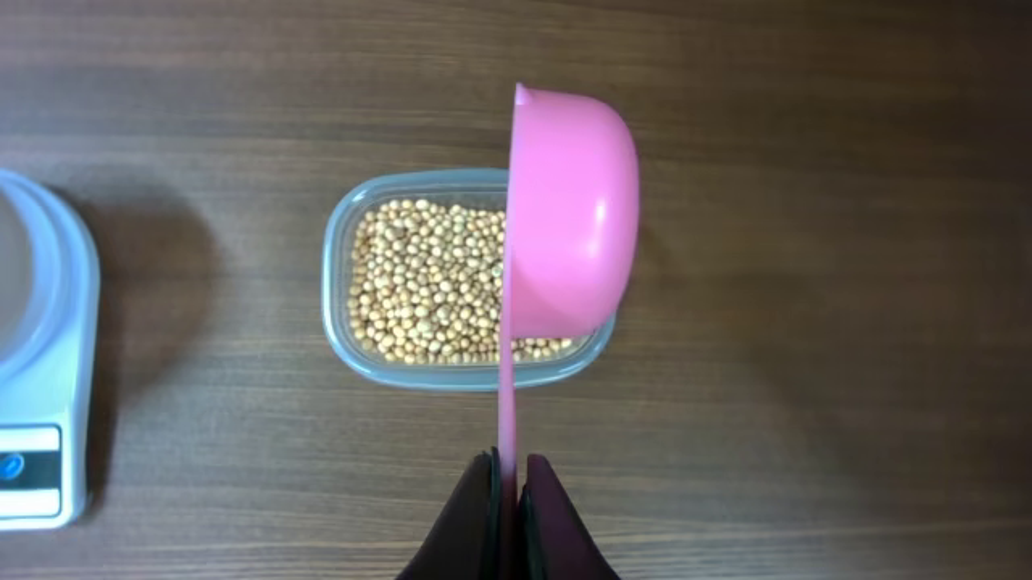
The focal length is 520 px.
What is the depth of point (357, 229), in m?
0.295
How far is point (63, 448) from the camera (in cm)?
30.9
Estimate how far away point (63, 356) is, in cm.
31.5
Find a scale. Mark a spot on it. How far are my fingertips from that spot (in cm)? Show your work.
Where the fingertips would meet: at (509, 481), depth ≈ 9.5 cm
Scale: at (49, 250), depth ≈ 30.8 cm
Forward = object depth − fingertip depth = 30.8 − 9.5 = 21.3 cm
Right of the fingertips ≈ -27.5 cm
Down from the fingertips ≈ -5.8 cm
Distance = √(forward² + right² + down²) = √(21.3² + (-27.5)² + (-5.8)²) = 35.3 cm
